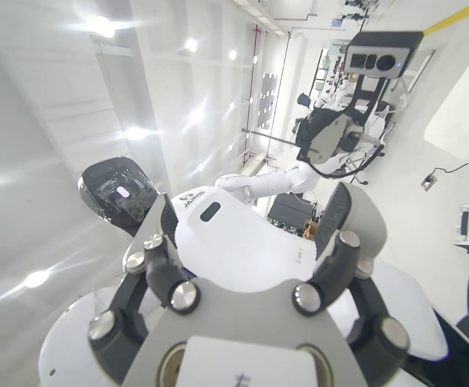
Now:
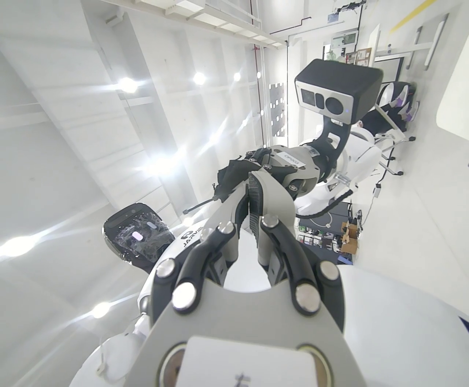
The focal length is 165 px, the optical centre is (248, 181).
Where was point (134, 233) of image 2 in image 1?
[119, 189]
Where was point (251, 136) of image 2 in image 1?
[236, 123]
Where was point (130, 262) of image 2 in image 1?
[109, 220]
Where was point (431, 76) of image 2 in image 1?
[409, 103]
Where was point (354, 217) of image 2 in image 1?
[316, 216]
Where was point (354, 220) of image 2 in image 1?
[316, 218]
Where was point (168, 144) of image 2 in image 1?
[144, 110]
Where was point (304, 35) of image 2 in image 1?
[307, 32]
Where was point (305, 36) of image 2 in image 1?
[307, 33]
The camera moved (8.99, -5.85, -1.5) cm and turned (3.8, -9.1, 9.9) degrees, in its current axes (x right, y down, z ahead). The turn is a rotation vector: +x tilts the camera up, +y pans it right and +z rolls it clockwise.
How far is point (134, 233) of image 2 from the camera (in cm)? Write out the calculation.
Same point in image 1: (119, 189)
Lens distortion: small
With the camera's turn undone = (119, 189) rotated by (-3.8, 9.1, -9.9) degrees = (160, 217)
Disparity in x = 160 - 134 = 26 px
Pixels from centre = 160 - 248 = -88 px
Depth = (focal length * move right - pixels from centre * move ahead) / disparity = (165 * 8.99 - (-88) * (-1.5)) / 26 = (1483.35 - 132) / 26 = 1351.35 / 26 = 52.0 cm
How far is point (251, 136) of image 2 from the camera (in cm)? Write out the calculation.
Same point in image 1: (236, 123)
Lens distortion: small
With the camera's turn undone = (236, 123) rotated by (-3.8, 9.1, -9.9) degrees = (253, 136)
Disparity in x = 253 - 251 = 2 px, too small to triangulate
Estimated depth ~ 774.5 cm
